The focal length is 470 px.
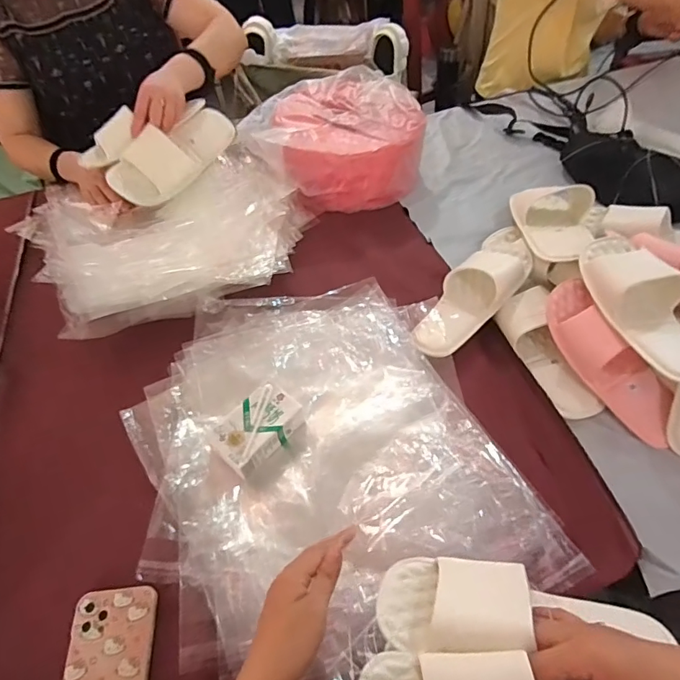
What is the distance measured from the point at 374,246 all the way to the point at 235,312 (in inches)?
10.62

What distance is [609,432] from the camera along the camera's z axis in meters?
0.58

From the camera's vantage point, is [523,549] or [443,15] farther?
[443,15]

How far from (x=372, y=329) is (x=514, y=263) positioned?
236 millimetres

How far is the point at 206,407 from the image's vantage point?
61.4cm

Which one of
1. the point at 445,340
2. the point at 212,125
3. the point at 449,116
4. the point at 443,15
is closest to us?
the point at 445,340

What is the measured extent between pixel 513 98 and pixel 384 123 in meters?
0.40

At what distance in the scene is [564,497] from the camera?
522 mm

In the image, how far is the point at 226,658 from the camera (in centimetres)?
44.5

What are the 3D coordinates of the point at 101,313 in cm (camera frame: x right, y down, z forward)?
(-33.7, -3.8, 65.9)

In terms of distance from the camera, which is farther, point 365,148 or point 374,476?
point 365,148

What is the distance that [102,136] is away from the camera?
2.654ft

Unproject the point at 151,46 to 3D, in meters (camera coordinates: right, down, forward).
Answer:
(-0.388, -0.602, 0.958)

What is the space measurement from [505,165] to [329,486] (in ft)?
2.30

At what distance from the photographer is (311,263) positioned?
0.77m

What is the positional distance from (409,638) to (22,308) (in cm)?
71.8

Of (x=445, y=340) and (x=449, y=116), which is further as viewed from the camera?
(x=449, y=116)

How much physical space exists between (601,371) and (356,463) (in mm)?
331

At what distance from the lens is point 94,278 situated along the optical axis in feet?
2.13

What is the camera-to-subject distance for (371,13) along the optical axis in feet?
7.45

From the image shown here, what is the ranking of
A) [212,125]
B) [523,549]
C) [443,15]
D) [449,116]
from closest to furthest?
[523,549], [212,125], [449,116], [443,15]

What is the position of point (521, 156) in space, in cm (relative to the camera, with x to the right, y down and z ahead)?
(35.1, -35.5, 90.2)

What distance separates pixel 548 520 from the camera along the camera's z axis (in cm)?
46.2
